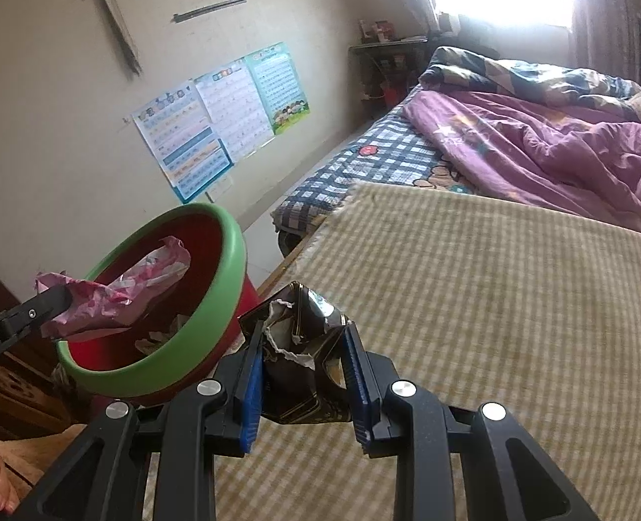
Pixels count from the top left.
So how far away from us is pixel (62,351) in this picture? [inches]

8.3 in

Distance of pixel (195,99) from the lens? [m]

1.370 m

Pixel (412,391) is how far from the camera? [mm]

74 mm

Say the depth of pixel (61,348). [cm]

21.4 cm

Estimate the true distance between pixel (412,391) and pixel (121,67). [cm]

162.0 cm

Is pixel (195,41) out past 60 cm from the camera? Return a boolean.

true

